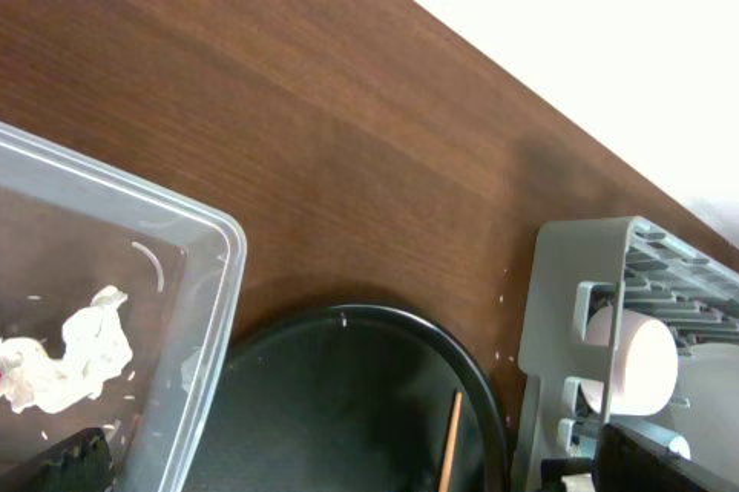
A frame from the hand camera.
How distant is the white tissue located at 40,382 from the gripper fingertips?
1. 49 centimetres 2. 162 centimetres 3. 89 centimetres 4. 27 centimetres
-> 4
